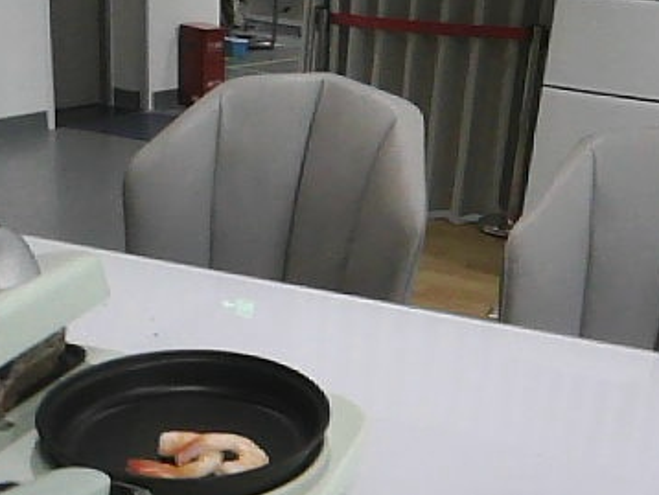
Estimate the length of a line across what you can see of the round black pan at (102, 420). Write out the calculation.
Real size: about 15.8 cm
Opposite edges: (37, 427), (324, 427)
Size in the image = 324 - 37 = 287 px
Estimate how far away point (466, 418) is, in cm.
72.7
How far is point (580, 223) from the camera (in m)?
1.29
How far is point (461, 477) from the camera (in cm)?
64.0
